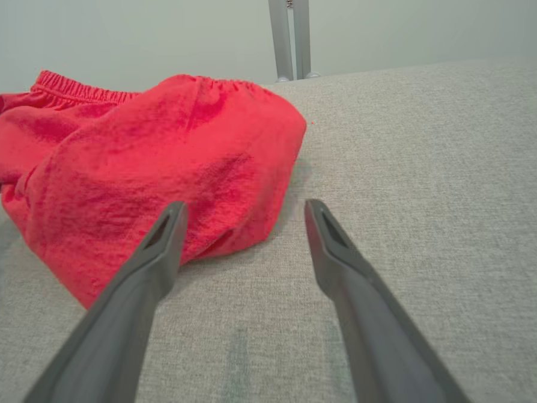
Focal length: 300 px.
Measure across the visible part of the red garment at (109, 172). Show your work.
Real span ≈ 19.2 cm
Edges: (6, 211), (291, 105)
Apparent span = √((291 - 6)² + (211 - 105)²) = 304 px
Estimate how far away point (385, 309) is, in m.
0.066
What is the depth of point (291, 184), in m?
0.224
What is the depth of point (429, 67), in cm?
34.5
